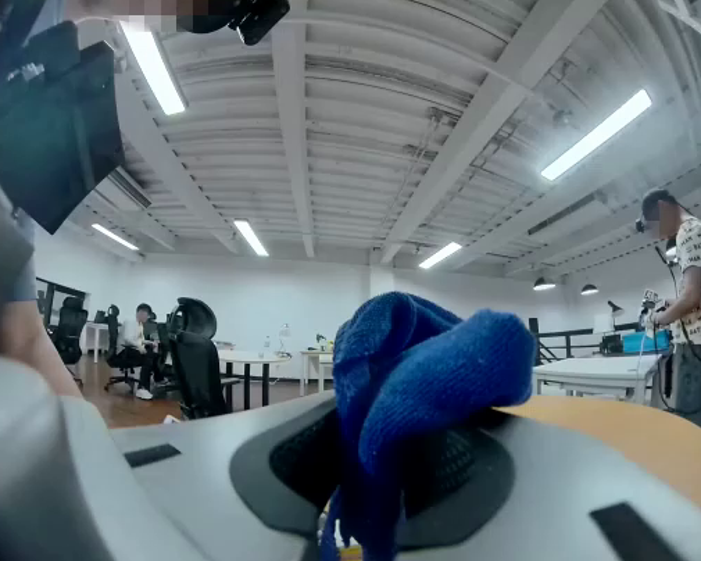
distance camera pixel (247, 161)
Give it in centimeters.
Looks like 222.0 centimeters.

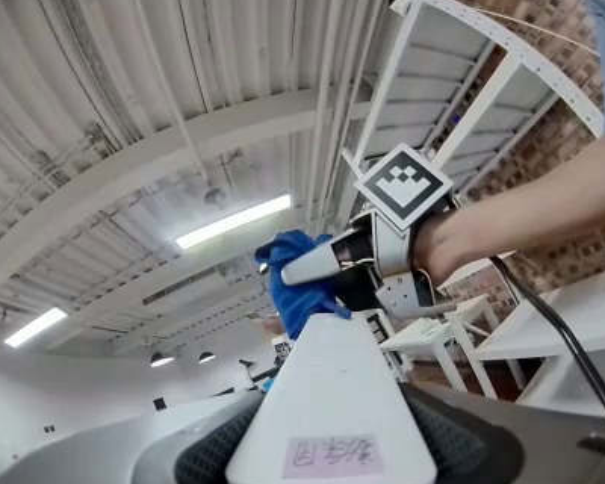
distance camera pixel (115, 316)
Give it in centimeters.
Looks like 305.3 centimeters.

